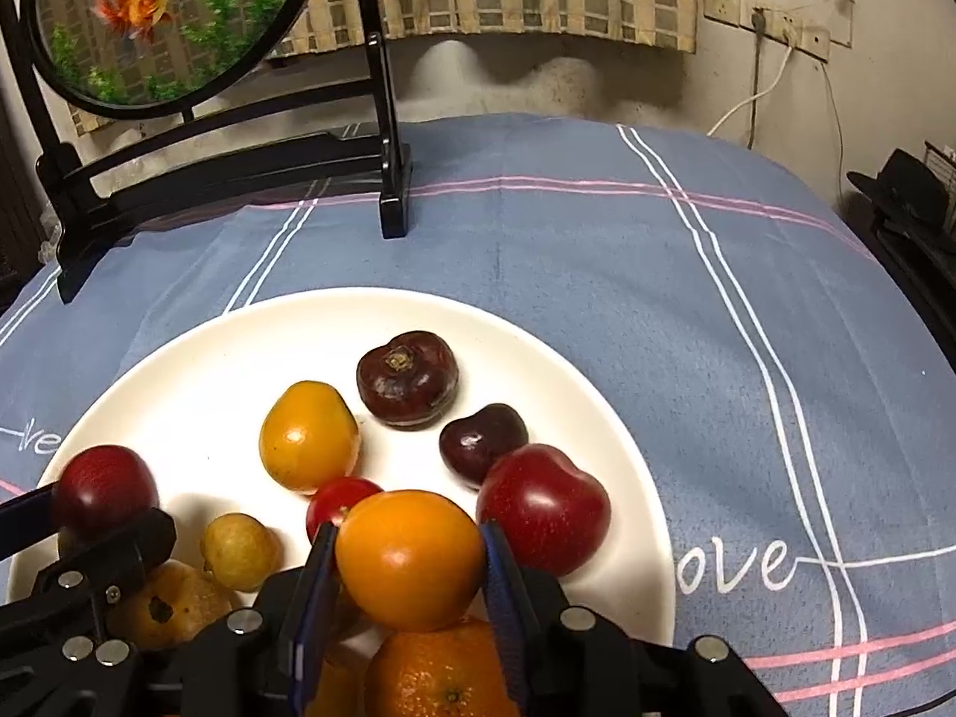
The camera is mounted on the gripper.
1. Sliding a ruler held flat across the picture from its top edge downward, which of the smooth orange fruit near [409, 558] or the yellow-orange fruit near [309, 435] does the ruler reach first?
the yellow-orange fruit
2. Which fits the blank to make this true, farther from or closer to: 'the yellow-orange fruit near [309, 435] is ___ the camera than the dimpled mandarin near [445, 692]'?
farther from
